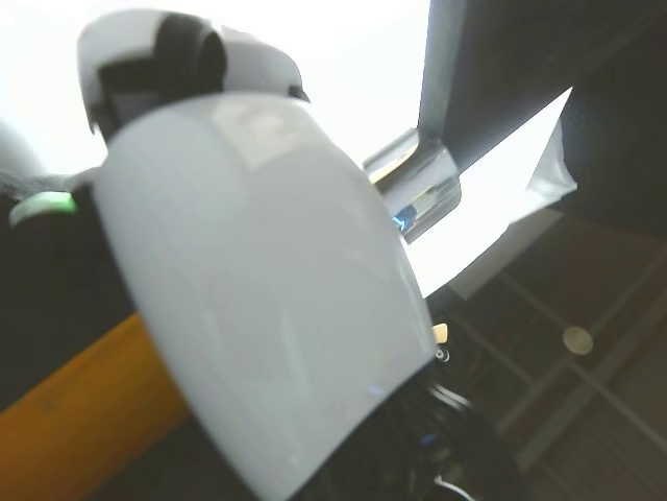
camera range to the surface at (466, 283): 2.19 m
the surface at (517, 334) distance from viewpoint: 2.14 m
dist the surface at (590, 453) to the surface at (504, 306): 0.99 m
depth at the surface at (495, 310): 2.17 m
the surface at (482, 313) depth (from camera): 2.19 m
